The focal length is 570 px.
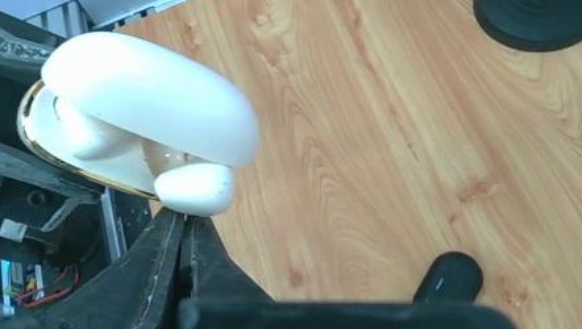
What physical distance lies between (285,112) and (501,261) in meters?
0.231

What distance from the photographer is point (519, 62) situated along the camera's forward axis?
550 mm

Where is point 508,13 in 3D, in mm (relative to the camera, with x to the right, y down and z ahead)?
(198, -140, 553)

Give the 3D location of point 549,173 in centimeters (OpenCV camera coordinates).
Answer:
(21.2, 0.7, 50.6)

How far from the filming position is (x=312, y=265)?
0.502 meters

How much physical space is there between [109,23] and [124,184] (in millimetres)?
595

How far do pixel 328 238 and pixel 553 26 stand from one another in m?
0.278

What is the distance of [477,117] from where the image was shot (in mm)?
534

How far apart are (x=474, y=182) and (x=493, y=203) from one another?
23mm

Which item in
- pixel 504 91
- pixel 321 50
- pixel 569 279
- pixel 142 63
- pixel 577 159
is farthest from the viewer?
pixel 321 50

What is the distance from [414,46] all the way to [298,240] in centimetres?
22.3

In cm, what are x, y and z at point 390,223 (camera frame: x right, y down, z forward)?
(8.3, 5.0, 50.7)

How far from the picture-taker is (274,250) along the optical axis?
20.14 inches

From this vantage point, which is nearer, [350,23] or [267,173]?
[267,173]

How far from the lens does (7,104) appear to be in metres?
0.194

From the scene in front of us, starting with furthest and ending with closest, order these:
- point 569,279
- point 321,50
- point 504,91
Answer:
point 321,50 → point 504,91 → point 569,279

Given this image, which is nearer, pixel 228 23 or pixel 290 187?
pixel 290 187

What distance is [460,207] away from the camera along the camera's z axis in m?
0.504

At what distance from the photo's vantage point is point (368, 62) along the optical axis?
0.573 meters

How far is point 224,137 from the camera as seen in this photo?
0.125 m

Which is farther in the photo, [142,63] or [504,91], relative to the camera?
[504,91]

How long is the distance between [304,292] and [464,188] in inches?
6.43

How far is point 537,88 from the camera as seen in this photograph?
0.537 m
